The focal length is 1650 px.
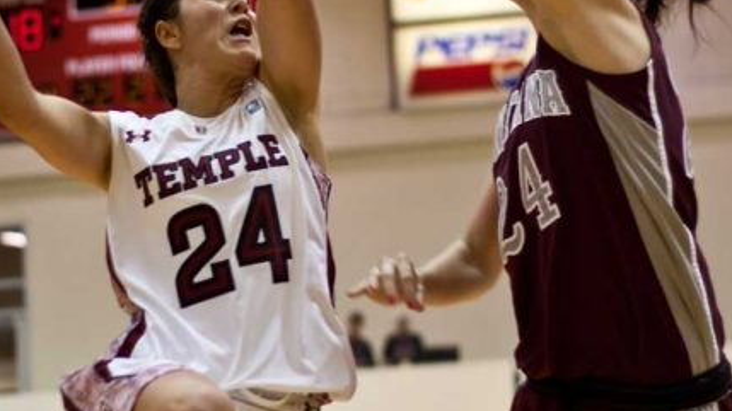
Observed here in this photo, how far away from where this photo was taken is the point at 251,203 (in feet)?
12.3

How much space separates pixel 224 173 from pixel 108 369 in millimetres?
530

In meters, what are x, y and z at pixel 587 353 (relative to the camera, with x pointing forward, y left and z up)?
(3.35, -0.44, -0.30)

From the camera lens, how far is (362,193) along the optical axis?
50.8 ft

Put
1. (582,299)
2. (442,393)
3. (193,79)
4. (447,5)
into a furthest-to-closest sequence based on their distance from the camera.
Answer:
(447,5) → (442,393) → (193,79) → (582,299)

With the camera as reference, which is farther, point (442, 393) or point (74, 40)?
point (74, 40)

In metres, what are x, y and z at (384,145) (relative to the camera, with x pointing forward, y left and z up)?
(15.47, -0.18, 0.56)

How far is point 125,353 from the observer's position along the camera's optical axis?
370 centimetres

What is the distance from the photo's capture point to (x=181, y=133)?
390 cm

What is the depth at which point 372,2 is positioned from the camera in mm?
15726

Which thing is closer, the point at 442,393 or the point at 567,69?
the point at 567,69

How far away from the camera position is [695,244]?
338 cm

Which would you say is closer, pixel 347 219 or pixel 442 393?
pixel 442 393

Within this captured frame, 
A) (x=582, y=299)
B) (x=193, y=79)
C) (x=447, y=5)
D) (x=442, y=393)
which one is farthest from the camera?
(x=447, y=5)

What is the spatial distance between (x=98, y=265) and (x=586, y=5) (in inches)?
510

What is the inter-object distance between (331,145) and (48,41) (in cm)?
290

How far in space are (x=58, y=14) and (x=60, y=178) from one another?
159 cm

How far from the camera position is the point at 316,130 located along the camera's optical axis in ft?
13.3

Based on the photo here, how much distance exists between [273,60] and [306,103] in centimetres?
13

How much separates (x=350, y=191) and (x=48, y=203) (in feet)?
9.81

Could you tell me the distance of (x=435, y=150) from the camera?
15447mm

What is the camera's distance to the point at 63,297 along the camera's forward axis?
15.8 m

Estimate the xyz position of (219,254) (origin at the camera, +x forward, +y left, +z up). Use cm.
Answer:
(372, 33, -11)
